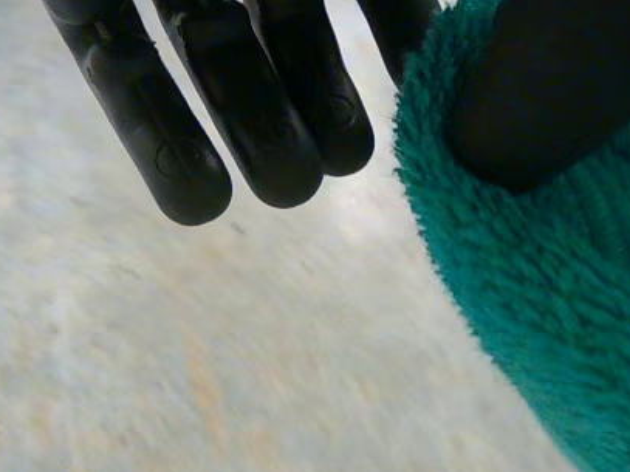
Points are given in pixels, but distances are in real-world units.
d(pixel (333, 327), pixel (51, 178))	36.4 centimetres.
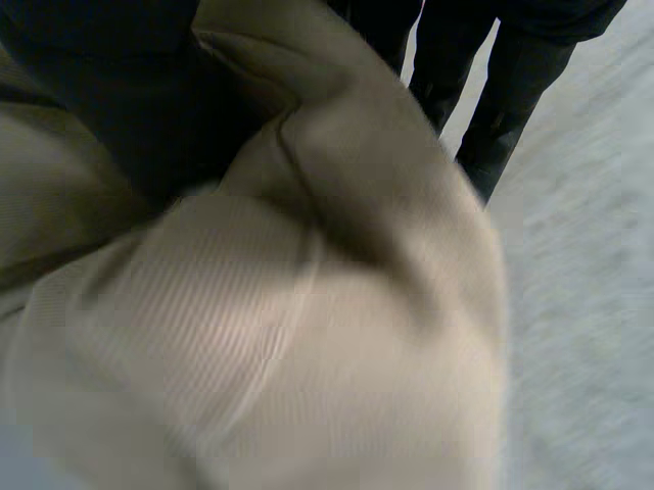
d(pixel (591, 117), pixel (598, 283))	24.0 centimetres.
